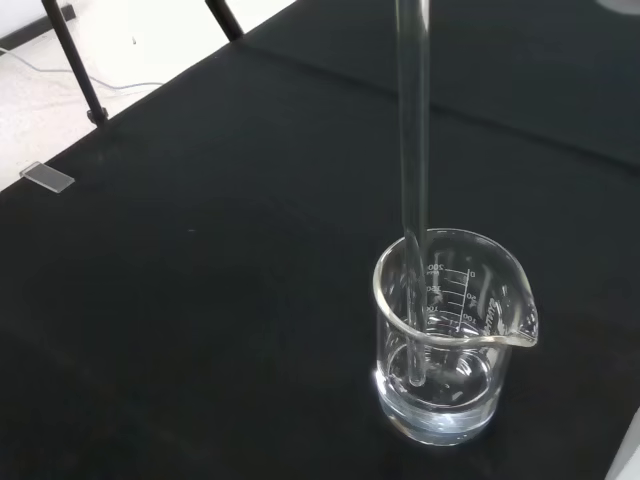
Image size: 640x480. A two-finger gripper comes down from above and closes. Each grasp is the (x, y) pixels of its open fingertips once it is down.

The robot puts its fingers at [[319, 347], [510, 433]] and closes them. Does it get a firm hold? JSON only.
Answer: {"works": false, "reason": "slips"}

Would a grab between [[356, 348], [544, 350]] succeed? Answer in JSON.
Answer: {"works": true}

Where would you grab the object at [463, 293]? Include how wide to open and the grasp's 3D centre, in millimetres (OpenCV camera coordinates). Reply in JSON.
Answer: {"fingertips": [[353, 306], [549, 339]], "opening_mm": 90, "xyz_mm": [58, 38, 286]}

